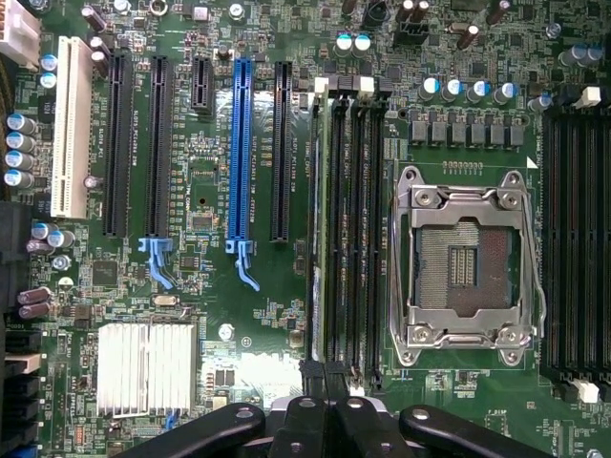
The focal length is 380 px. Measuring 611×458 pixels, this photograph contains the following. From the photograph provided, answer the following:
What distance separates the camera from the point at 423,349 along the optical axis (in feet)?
0.64

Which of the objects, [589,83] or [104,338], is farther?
[589,83]

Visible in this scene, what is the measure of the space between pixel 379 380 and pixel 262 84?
162 millimetres

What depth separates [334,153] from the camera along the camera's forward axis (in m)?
0.19

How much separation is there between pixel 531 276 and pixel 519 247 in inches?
0.64

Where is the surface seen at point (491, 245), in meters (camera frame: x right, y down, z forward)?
(0.097, 0.006, 0.195)

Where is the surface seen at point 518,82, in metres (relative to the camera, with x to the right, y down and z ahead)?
(0.116, -0.082, 0.201)

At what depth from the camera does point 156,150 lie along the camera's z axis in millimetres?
187

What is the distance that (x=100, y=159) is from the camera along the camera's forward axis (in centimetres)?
18.9

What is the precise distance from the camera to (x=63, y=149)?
0.575 ft

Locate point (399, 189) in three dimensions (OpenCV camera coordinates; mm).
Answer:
(49, -23, 195)

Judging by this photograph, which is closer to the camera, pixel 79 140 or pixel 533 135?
pixel 79 140

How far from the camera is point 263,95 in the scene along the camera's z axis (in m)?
0.19

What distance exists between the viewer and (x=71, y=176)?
0.17 m

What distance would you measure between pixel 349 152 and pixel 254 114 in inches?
2.08

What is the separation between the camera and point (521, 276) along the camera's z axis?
193mm

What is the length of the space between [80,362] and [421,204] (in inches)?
7.42

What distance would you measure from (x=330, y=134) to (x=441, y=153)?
59 mm

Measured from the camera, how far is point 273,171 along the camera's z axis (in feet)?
0.63

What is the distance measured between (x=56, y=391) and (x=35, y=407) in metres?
0.01
